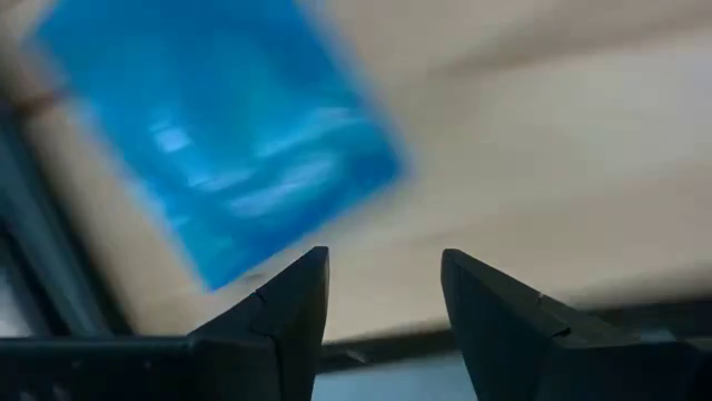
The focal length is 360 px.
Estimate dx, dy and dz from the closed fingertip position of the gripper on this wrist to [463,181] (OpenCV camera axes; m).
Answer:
(0.042, -0.030, 0.070)

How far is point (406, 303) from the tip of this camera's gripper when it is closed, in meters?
0.105

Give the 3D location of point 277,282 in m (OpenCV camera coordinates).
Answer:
(-0.018, 0.017, 0.080)

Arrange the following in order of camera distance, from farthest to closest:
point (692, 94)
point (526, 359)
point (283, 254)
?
point (283, 254) > point (692, 94) > point (526, 359)

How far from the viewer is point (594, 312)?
18.6cm

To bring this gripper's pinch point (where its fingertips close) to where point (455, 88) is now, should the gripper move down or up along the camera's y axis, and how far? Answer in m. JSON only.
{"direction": "up", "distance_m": 0.073}

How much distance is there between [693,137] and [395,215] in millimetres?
136

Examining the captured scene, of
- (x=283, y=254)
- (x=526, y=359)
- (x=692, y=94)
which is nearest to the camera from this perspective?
(x=526, y=359)

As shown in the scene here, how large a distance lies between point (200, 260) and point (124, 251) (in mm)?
65

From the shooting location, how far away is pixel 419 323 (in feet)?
0.681

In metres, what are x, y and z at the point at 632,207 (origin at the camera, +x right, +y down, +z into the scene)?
(0.129, 0.002, 0.169)

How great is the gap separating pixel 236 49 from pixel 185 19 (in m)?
0.029

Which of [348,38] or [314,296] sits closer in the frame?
[314,296]

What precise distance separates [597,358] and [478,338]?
1.38 inches

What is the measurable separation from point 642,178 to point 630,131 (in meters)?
0.023

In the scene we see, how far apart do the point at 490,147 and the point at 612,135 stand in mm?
53

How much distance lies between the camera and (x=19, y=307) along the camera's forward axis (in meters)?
0.227

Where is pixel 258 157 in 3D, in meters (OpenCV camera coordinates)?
(-0.051, -0.024, 0.184)

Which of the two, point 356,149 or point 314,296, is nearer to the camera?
point 314,296

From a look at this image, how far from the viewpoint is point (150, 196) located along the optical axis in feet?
0.671

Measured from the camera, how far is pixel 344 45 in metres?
0.171

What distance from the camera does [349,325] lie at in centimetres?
21.7

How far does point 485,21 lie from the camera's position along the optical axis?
0.519 feet

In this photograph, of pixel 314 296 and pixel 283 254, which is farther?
pixel 283 254

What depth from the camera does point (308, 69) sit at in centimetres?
17.0

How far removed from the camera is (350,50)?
6.76 inches

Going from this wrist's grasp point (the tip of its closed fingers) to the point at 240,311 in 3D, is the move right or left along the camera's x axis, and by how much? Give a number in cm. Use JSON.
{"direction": "left", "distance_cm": 3.2}
